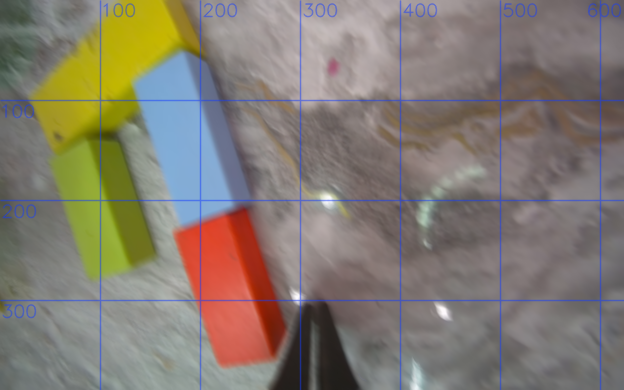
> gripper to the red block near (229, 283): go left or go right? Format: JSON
{"result": "left"}
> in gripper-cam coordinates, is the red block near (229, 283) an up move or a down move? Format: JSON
{"result": "up"}
